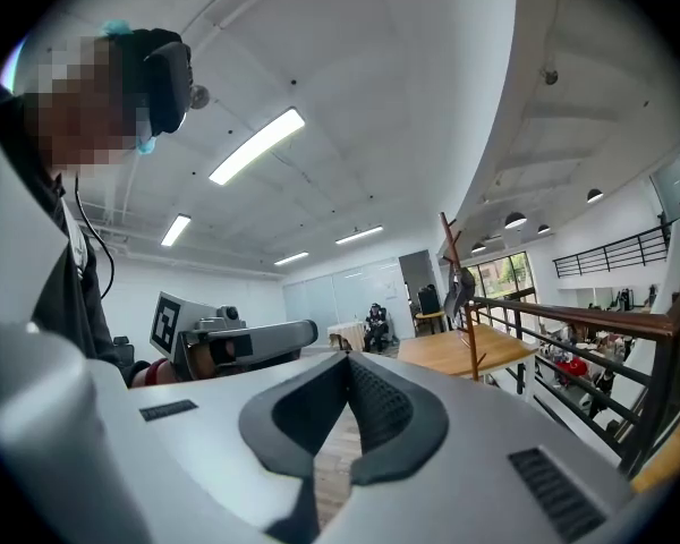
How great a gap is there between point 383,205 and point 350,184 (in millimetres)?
1305

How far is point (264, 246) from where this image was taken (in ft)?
17.351

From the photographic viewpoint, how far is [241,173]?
2.553 metres

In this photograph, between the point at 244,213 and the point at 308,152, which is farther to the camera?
the point at 244,213

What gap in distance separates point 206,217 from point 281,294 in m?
3.679

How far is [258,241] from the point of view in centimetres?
509.6

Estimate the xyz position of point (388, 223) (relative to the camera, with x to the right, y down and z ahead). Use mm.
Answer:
(1435, -1451, 4929)

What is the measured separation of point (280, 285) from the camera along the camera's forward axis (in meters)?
6.300

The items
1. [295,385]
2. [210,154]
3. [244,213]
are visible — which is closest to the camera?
[295,385]

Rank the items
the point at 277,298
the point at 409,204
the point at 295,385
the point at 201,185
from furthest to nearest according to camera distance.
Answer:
the point at 277,298, the point at 409,204, the point at 201,185, the point at 295,385

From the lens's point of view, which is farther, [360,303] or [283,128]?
[360,303]

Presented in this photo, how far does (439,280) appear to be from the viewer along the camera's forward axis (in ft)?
12.878

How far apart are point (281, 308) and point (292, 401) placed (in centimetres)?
644.6

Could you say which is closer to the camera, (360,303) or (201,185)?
(201,185)

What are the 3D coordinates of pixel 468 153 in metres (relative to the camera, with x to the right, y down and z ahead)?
(1.069, -1.008, 1.058)

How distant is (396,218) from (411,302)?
2.490 meters

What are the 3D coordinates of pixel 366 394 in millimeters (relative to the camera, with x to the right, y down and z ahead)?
(15, 73, 88)

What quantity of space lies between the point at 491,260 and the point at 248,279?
27.801 ft

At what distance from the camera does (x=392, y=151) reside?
2620 millimetres

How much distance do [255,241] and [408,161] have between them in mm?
4640

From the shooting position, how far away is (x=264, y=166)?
2.537 meters

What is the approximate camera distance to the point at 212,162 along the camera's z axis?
2125mm

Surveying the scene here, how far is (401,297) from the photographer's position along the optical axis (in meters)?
4.412
